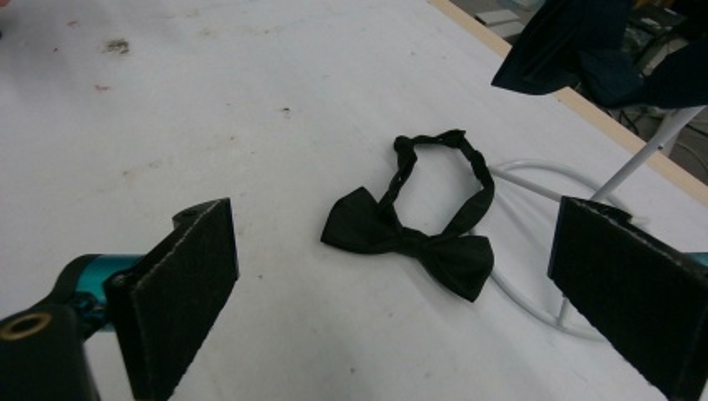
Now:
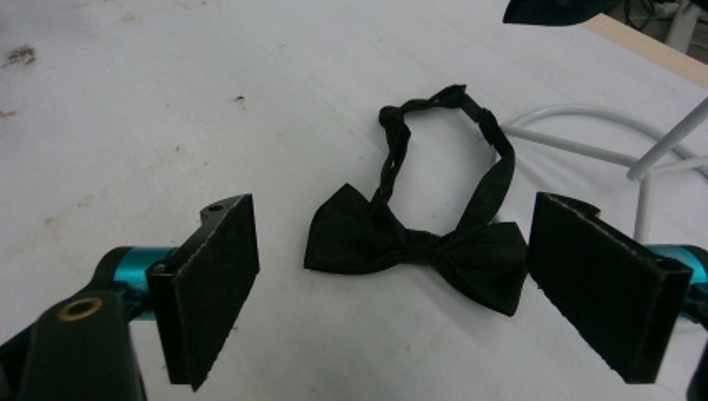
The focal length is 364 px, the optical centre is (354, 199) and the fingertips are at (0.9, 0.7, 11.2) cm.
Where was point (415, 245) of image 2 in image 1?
[409, 238]
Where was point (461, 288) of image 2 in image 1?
[439, 276]
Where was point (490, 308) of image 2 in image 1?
[458, 294]
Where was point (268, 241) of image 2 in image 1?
[293, 219]
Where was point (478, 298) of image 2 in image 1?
[450, 285]
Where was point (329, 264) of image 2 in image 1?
[341, 242]
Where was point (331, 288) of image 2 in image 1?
[338, 260]
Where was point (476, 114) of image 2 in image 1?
[470, 154]
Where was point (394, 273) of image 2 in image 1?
[388, 258]
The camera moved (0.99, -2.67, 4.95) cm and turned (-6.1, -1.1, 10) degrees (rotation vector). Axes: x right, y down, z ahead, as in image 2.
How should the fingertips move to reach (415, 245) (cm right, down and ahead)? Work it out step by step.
In image 1: (409, 238)
Lens distortion: small
Corrected for the turn = (409, 238) rotated by (6.1, 1.1, -10) degrees = (418, 189)
Shift in y = 189 - 245 = -56 px
Pixels from centre = 189 - 199 = -10 px
Depth = (focal length * move down - pixels from centre * move ahead) / shift = (364 * (-2.67) - (-10) * 4.95) / (-56) = (-971.88 - (-49.5)) / (-56) = -922.38 / (-56) = 16.5 cm
Right of the camera = (x - centre x) * depth / focal length = (415 - 354) * 16.5 / 364 = 2.8 cm
Down from the camera = (y - centre y) * depth / focal length = (245 - 199) * 16.5 / 364 = 2.1 cm
From the fingertips = (right, down, depth) - fingertips = (2.8, 2.1, 16.5) - (0.9, 0.7, 11.2) = (1.9, 1.4, 5.3) cm
Between the fingers? no
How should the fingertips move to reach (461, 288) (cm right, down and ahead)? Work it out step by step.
In image 1: (439, 276)
Lens distortion: small
Corrected for the turn = (439, 276) rotated by (6.1, 1.1, -10) degrees = (454, 220)
Shift in y = 220 - 288 = -68 px
Pixels from centre = 220 - 199 = 21 px
Depth = (focal length * move down - pixels from centre * move ahead) / shift = (364 * (-2.67) - 21 * 4.95) / (-68) = (-971.88 - 103.95) / (-68) = -1075.83 / (-68) = 15.8 cm
Right of the camera = (x - centre x) * depth / focal length = (461 - 354) * 15.8 / 364 = 4.6 cm
Down from the camera = (y - centre y) * depth / focal length = (288 - 199) * 15.8 / 364 = 3.9 cm
From the fingertips = (right, down, depth) - fingertips = (4.6, 3.9, 15.8) - (0.9, 0.7, 11.2) = (3.7, 3.2, 4.6) cm
Between the fingers? no
